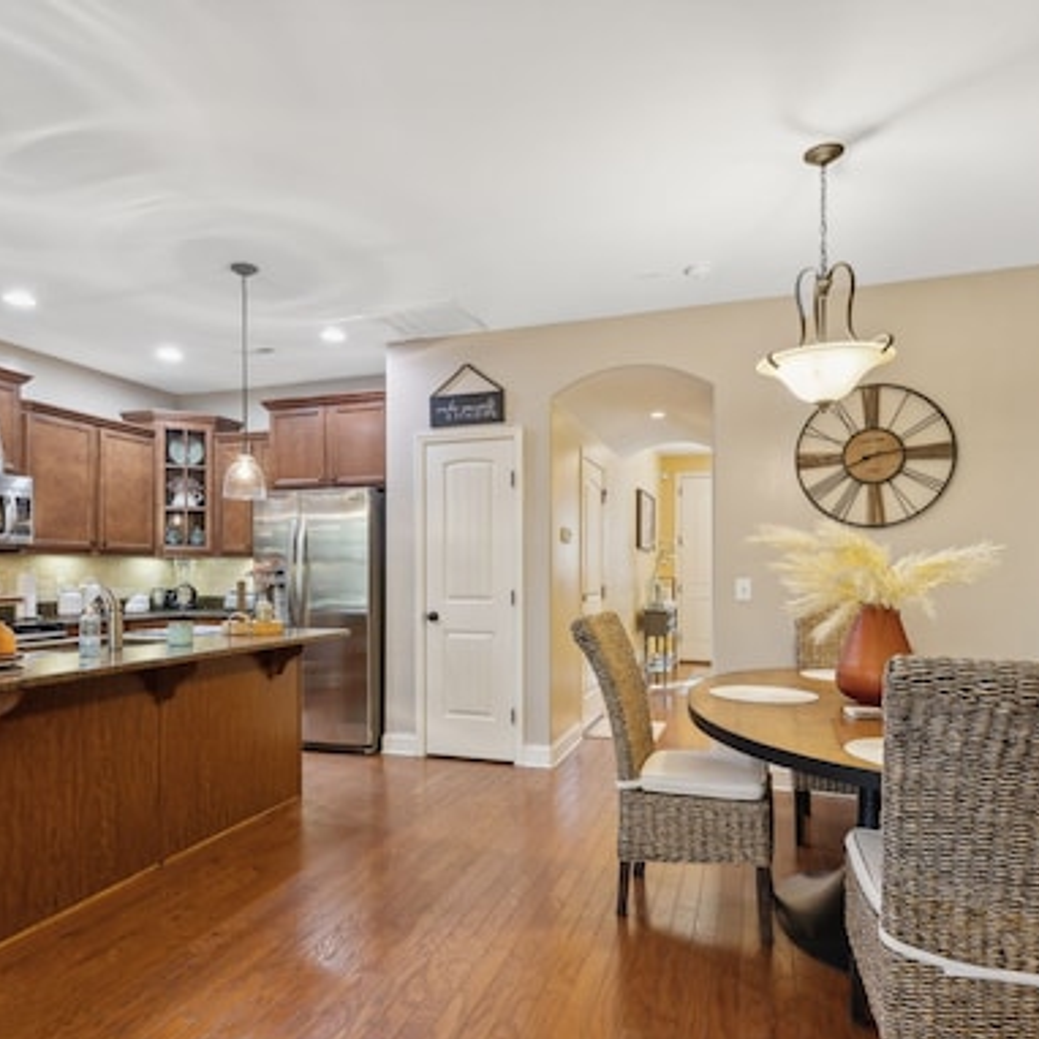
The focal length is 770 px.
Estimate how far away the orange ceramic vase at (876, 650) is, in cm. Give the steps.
Edges: (895, 610), (844, 698)
True size ~ 31.4 cm
Size in pixels = sqrt((895 - 844)**2 + (698 - 610)**2) = 102 px
Depth = focal length * true size / size in pixels = 770 * 31.4 / 102 = 237.0 cm
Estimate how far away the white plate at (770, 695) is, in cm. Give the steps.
Edges: (709, 691), (818, 697)
True size ~ 38.9 cm
Size in pixels = sqrt((818 - 709)**2 + (697 - 691)**2) = 109 px
Depth = focal length * true size / size in pixels = 770 * 38.9 / 109 = 274.8 cm
